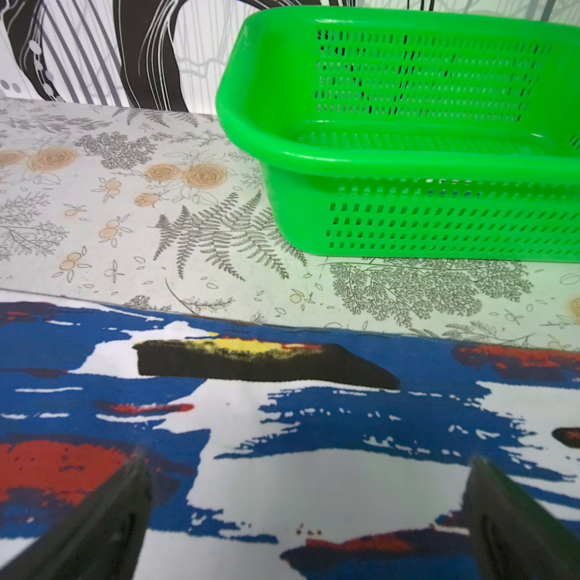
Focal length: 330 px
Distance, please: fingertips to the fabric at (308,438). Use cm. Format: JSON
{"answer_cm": 7.6}
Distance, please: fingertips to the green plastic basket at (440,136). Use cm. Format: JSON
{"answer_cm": 37.7}
